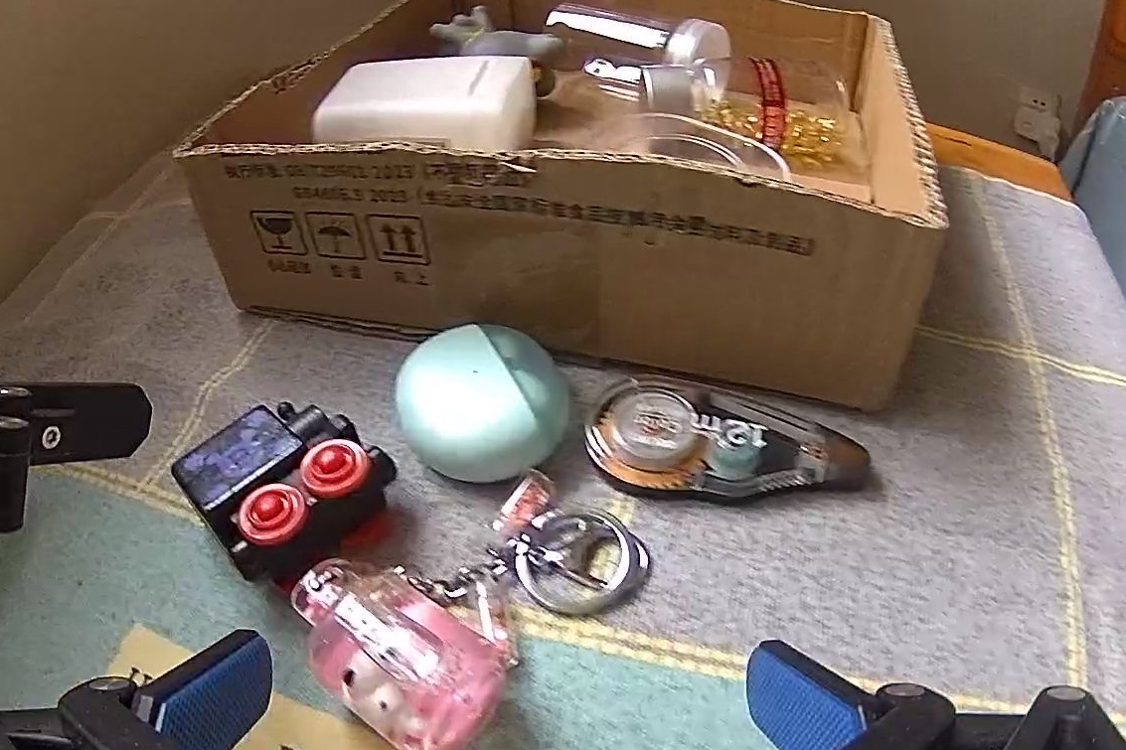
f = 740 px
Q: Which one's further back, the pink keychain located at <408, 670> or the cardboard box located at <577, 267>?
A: The cardboard box
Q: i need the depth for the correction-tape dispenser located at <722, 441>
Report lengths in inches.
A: 8.2 inches
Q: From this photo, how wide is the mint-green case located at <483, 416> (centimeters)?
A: 5.0 centimeters
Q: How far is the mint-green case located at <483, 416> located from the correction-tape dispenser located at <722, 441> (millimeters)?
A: 69 millimeters
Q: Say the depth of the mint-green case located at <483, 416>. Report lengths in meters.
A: 0.207 meters
